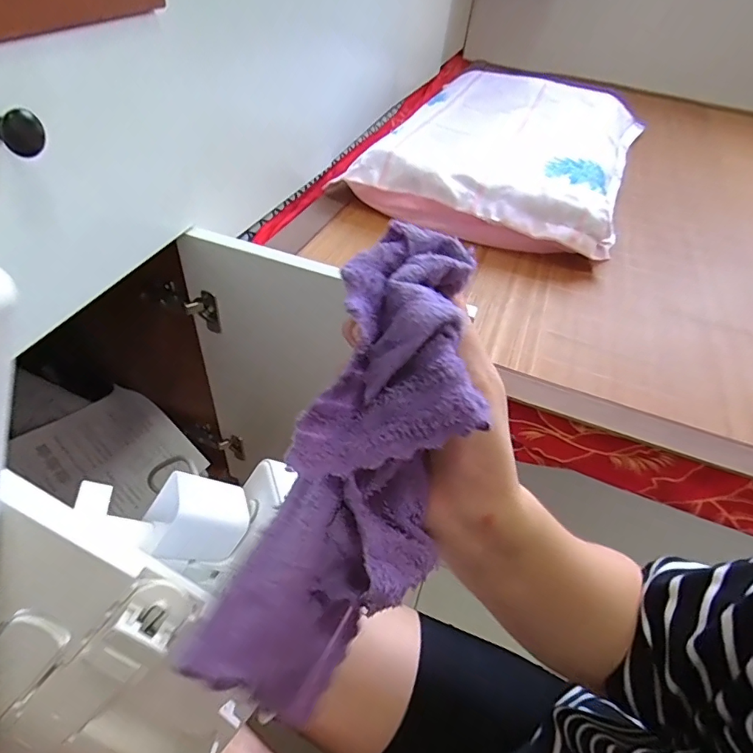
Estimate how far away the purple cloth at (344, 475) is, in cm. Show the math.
Edge pixels: (462, 243), (260, 706)
Physical size ~ 21.2 cm
Size in pixels = sqrt((462 - 260)**2 + (706 - 243)**2) = 505 px
Focal length ~ 470 px
Depth = focal length * physical size / size in pixels = 470 * 21.2 / 505 = 19.7 cm
